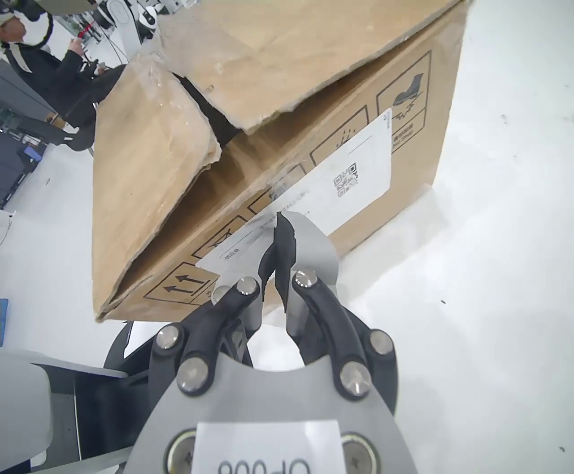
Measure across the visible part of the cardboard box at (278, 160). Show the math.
Actual size ~ 30.3 cm
Endpoints: (94, 160), (438, 160)
Apparent size = 438 - 94 = 344 px
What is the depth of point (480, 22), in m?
0.238
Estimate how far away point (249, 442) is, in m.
0.047
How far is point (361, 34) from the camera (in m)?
0.087
